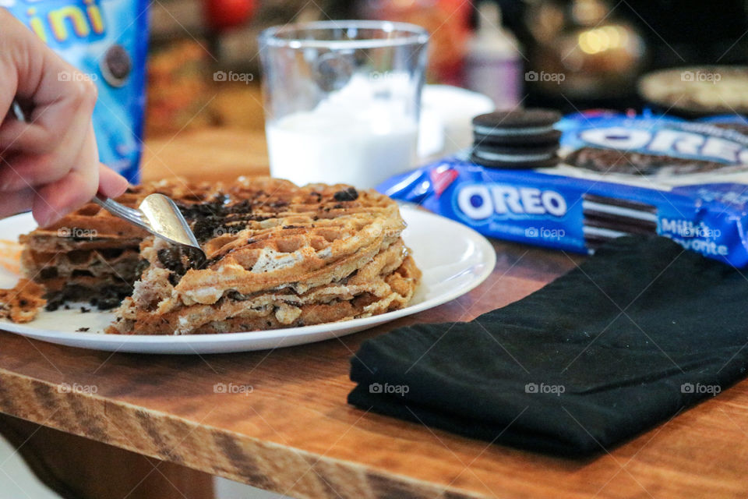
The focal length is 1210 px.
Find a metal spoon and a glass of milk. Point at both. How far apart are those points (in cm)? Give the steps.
Metal spoon: pixel (147, 212), depth ≈ 50.9 cm
Glass of milk: pixel (343, 99), depth ≈ 68.1 cm
Gap across the image ≈ 10.4 cm
Depth gap = 68.1 - 50.9 = 17.2 cm
Total distance = √(gap across the image² + depth gap²) = √(10.4² + 17.2²) = 20.1 cm
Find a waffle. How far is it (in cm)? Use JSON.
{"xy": [240, 259], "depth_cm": 46.8}
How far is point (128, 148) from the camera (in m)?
0.675
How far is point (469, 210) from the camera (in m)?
0.625
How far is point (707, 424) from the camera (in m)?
0.422
